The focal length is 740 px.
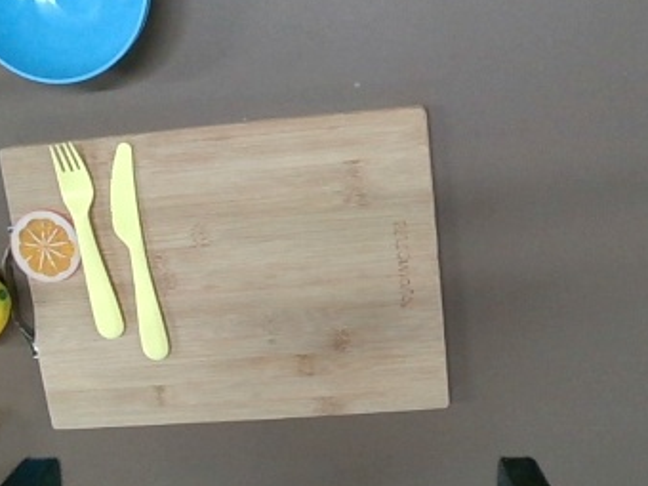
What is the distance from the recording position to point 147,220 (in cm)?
57.5

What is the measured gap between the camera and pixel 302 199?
0.561 m

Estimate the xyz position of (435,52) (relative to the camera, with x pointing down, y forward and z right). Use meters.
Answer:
(-0.140, 0.533, 0.082)

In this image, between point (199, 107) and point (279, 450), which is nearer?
point (199, 107)

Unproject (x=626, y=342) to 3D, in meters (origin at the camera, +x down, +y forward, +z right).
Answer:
(0.077, 0.577, 0.235)

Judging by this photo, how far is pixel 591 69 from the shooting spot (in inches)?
20.73

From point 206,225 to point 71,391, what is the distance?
0.611 feet

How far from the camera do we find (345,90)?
546 millimetres

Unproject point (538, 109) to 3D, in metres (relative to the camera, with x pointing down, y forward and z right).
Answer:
(-0.098, 0.537, 0.158)

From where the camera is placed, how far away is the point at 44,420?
0.640 meters

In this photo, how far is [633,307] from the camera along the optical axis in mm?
570

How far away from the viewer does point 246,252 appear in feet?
1.888

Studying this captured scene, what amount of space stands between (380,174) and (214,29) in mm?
164

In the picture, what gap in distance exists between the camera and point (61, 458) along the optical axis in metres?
0.648

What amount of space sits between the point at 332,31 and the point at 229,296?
8.62 inches

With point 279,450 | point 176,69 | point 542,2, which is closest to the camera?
point 542,2

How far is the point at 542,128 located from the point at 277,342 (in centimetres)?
26.2

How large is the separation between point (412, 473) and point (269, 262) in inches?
8.48

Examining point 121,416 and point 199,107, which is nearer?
point 199,107

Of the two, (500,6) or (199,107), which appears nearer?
(500,6)

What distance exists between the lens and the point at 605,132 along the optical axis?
53.7 centimetres

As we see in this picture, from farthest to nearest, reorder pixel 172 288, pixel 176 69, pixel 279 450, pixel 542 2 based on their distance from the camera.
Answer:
pixel 279 450 → pixel 172 288 → pixel 176 69 → pixel 542 2

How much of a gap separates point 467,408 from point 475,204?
0.168 m
